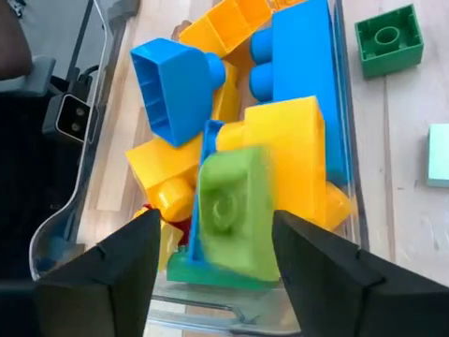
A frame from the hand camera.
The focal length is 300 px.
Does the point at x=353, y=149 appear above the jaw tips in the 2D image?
yes

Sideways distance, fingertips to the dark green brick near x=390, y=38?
12.0 centimetres right

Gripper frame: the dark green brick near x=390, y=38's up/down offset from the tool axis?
6.7 centimetres up

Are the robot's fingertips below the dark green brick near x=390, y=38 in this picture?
yes

